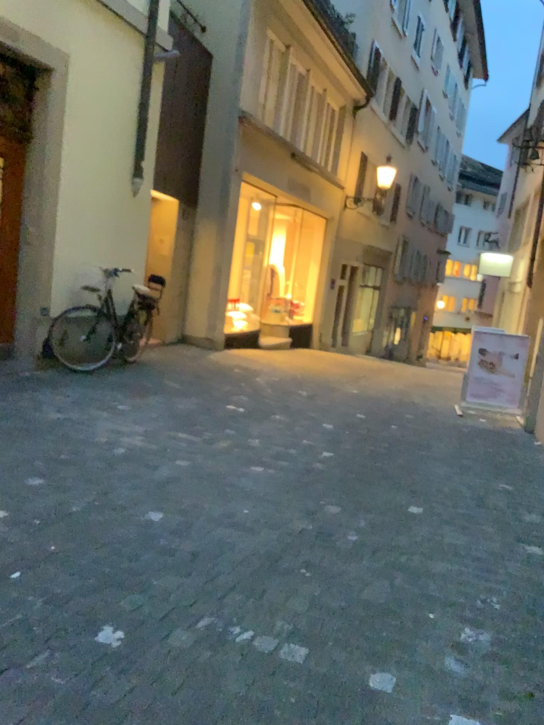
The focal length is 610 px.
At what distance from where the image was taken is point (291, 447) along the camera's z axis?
15.3 feet

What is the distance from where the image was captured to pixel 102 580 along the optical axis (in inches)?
97.1

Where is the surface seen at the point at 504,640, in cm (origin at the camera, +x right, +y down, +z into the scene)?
(89, 110, 233)

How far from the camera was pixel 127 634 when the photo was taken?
83.9 inches

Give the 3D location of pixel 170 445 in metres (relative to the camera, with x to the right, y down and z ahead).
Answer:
(-0.72, 0.65, 4.36)

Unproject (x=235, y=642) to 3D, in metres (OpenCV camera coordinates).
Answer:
(-0.13, 1.01, 2.14)

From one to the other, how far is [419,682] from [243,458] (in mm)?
2348

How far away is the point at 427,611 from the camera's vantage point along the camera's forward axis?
2.47m

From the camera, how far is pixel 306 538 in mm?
3059

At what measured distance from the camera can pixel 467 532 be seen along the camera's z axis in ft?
11.0

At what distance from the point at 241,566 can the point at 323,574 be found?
36 cm

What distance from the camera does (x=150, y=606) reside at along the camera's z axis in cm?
231

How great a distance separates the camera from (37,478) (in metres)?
3.41

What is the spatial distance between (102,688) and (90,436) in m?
2.57

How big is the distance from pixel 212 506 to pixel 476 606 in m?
1.43

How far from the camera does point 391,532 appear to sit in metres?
3.25

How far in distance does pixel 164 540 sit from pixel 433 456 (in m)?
2.70
